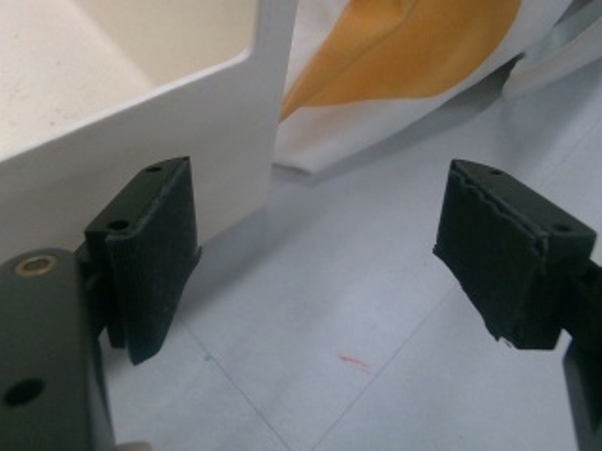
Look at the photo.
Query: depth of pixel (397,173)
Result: 9 in.
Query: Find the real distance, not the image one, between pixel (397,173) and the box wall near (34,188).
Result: 7 in.
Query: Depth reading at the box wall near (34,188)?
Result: 4 in.
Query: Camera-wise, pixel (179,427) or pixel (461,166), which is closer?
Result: Pixel (461,166).
